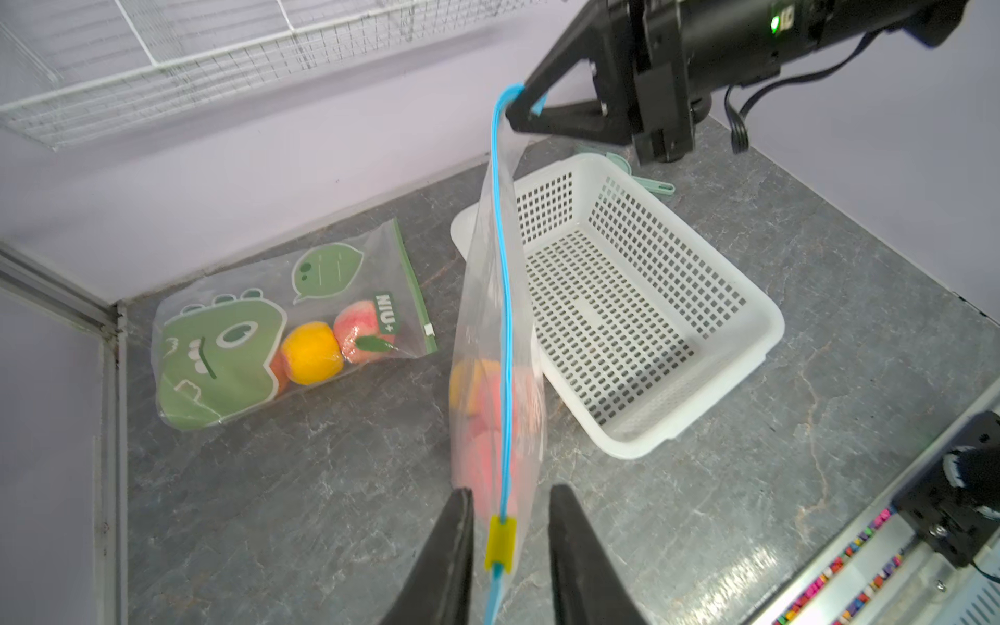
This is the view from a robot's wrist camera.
Would nudging the yellow fruit near <310, 350> a little to the left in the camera's view make the gap between the yellow fruit near <310, 350> and the gripper larger or smaller?
A) smaller B) larger
Answer: B) larger
Would pulling the yellow fruit near <310, 350> to the right bring it closer to the centre of the photo?
A) no B) yes
Answer: B) yes
